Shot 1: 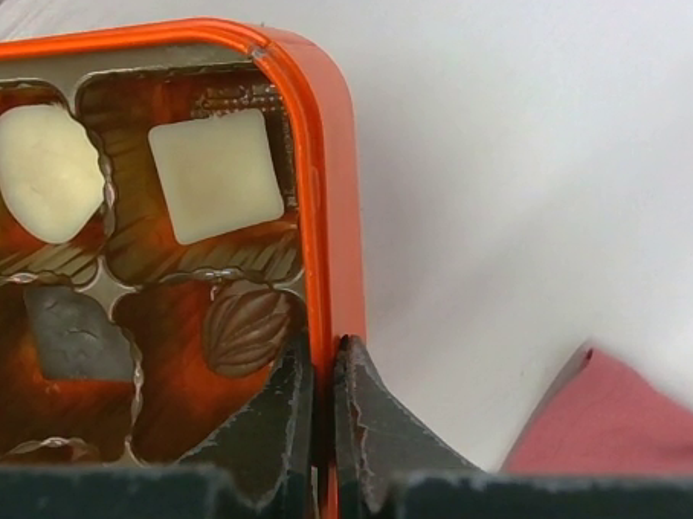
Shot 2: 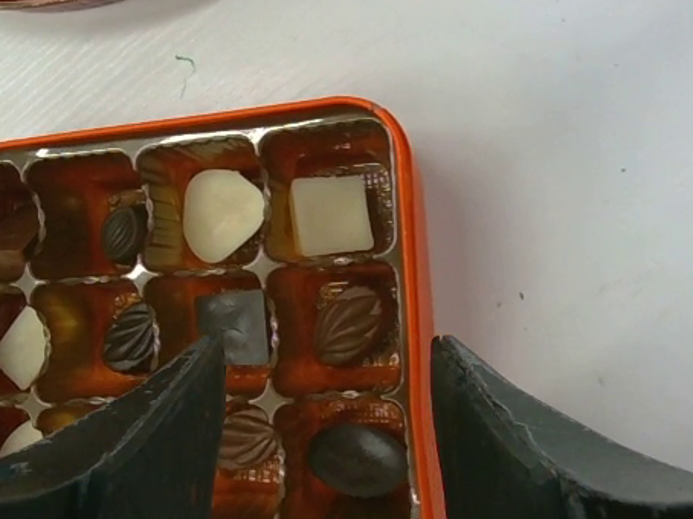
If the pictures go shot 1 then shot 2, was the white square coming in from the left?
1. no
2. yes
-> 2.
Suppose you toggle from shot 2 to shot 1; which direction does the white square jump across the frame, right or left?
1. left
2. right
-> 1.
